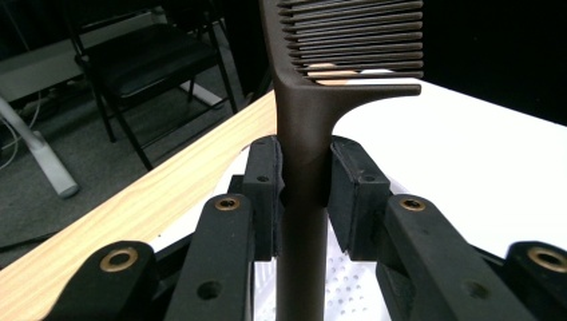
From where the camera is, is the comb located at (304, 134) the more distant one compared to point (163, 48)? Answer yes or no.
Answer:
No.
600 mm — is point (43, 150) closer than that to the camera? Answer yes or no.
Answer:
No.
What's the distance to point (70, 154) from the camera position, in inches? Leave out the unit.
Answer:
50.8
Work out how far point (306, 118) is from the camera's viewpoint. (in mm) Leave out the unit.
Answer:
94
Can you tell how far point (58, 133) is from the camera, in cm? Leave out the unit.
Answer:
140.0
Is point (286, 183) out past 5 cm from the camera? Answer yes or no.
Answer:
Yes.
